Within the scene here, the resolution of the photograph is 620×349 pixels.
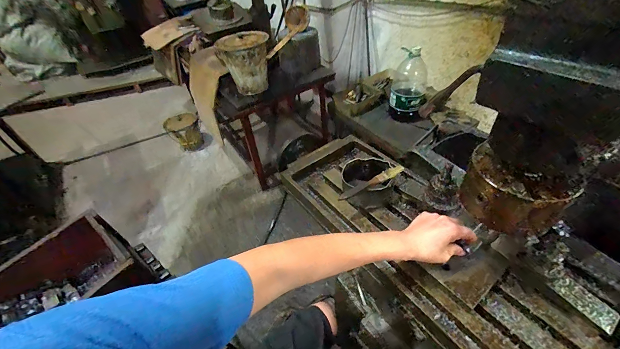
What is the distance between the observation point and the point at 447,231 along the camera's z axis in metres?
0.419

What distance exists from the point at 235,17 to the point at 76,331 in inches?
65.37

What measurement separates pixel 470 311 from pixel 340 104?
1455mm

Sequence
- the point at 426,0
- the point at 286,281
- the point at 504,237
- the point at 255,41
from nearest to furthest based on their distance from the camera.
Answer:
1. the point at 286,281
2. the point at 504,237
3. the point at 255,41
4. the point at 426,0

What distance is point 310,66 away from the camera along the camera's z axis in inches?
67.18

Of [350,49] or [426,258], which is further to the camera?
[350,49]

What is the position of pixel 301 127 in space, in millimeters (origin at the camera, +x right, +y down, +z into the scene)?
(-66, -384, 2281)

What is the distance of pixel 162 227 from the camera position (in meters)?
1.762

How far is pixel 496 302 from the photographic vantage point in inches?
17.27

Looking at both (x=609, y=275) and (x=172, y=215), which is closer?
(x=609, y=275)

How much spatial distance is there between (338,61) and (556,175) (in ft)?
6.726

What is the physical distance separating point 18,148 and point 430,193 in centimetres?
253.1

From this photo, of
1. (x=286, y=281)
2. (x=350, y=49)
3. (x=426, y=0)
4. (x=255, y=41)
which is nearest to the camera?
(x=286, y=281)

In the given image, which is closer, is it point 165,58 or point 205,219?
point 205,219

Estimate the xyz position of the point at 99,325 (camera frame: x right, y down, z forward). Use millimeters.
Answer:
(-151, 109, 201)

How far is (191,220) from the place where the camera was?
6.058ft

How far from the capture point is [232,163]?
1.999 meters

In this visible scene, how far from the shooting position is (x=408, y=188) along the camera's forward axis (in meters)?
0.588

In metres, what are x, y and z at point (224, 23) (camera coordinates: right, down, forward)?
(-0.470, -0.833, 1.548)

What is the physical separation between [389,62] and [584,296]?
1871mm

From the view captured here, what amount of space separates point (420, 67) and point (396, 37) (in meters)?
0.485

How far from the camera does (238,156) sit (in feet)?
6.657

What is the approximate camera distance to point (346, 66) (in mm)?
2173
